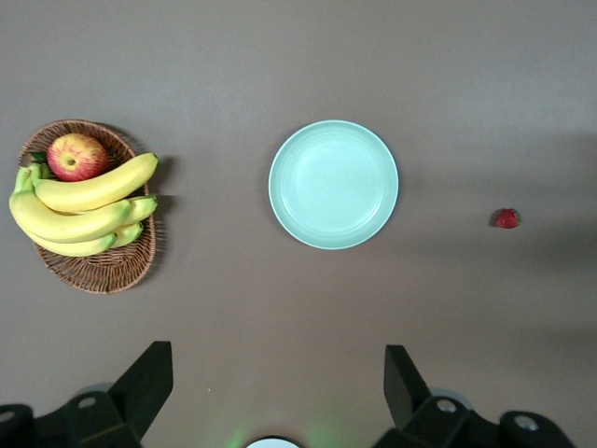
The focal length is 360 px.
How much distance separates the camera from the spot at x=145, y=139?
=> 56.6 cm.
Need the camera-distance difference: the brown wicker basket at x=104, y=271 minus the spot at x=103, y=419.
=> 51.5 cm.
What's the as-the-crow-flies distance from the brown wicker basket at x=104, y=271 to the spot at x=117, y=399?
=> 57.2 cm.
Is the spot at x=52, y=236 or is the spot at x=117, y=399 the farther one from the camera?
=> The spot at x=52, y=236.
Compare the depth of the spot at x=57, y=177 and the spot at x=83, y=386; which is closer to the camera?
=> The spot at x=57, y=177.
I want to know how far the spot at x=312, y=373 is from the camera.
=> 66.1 cm.
How far is the spot at x=312, y=373 from the spot at x=83, y=386?
=> 43.7 cm.
